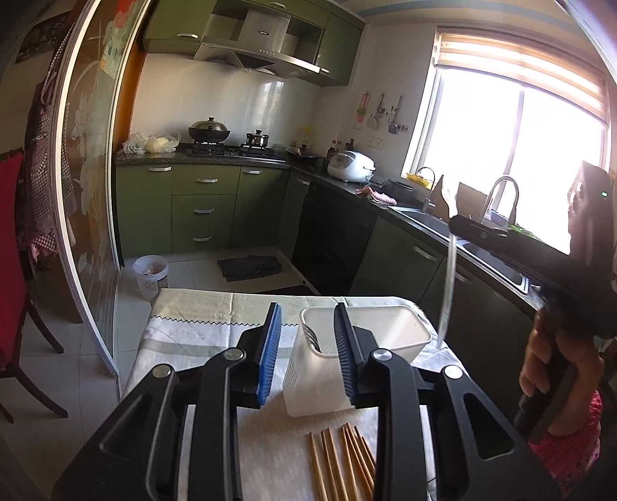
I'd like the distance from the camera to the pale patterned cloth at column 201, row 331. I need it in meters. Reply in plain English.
Along the camera's viewing axis, the pale patterned cloth at column 201, row 331 is 0.35 m out.

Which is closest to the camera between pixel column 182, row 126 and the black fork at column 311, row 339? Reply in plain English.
For pixel column 182, row 126 versus the black fork at column 311, row 339, closer to the camera is the black fork at column 311, row 339.

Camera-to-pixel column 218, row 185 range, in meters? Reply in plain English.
Measured from the camera, pixel column 218, row 185 is 1.51 m away.

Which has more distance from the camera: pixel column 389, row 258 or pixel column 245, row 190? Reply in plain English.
Of pixel column 245, row 190 and pixel column 389, row 258, the one sitting further away is pixel column 245, row 190.

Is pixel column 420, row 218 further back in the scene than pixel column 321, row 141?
No.

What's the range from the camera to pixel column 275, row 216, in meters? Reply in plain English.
The distance from the camera to pixel column 275, row 216 comes out to 1.89 m.

